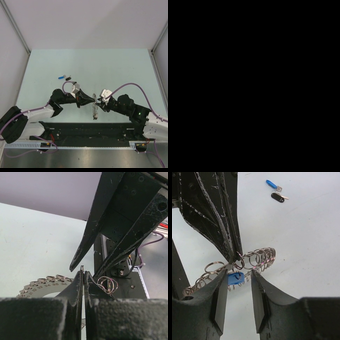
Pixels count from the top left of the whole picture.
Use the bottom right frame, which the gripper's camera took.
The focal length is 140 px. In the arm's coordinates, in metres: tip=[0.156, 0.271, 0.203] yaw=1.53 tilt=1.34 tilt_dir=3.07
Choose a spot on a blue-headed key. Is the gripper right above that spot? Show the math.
Blue-headed key: pixel (234, 278)
Where the gripper would land: (239, 273)
Offset right in the picture ≈ -0.005 m
Offset up in the picture ≈ -0.005 m
Picture right, in the arm's axes = (cos(yaw), sin(yaw)) = (cos(1.53), sin(1.53)) = (0.041, 0.999)
Picture up, in the arm's axes = (-sin(yaw), cos(yaw)) = (-0.999, 0.041)
Move = offset right * picture right + offset up * picture up = -0.005 * (0.041, 0.999) + (-0.005) * (-0.999, 0.041) = (0.005, -0.005) m
New position = tip + move = (0.156, 0.271) + (0.005, -0.005) = (0.161, 0.266) m
Length of the move = sqrt(0.005^2 + (-0.005)^2) = 0.007 m
Lined up (within 0.02 m)? 0.007 < 0.02, so yes
